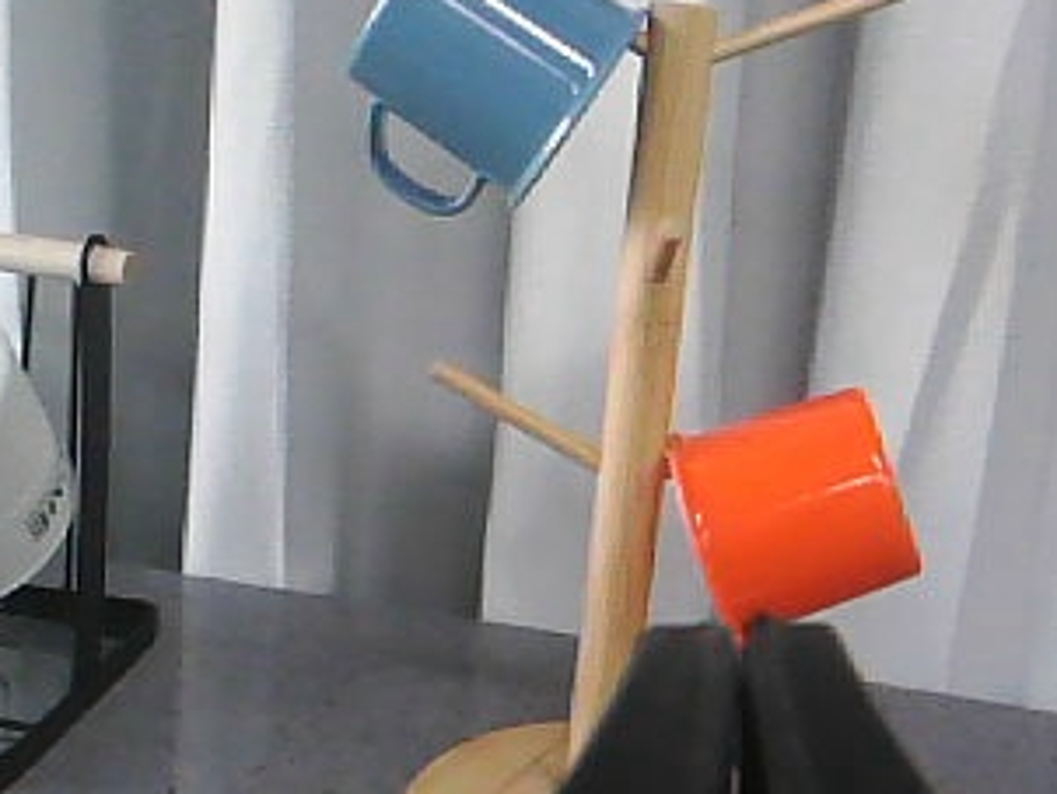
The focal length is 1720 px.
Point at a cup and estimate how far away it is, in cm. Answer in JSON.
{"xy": [488, 50], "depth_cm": 50.5}
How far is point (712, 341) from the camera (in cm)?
72.5
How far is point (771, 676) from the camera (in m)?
0.10
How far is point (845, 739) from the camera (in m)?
0.10
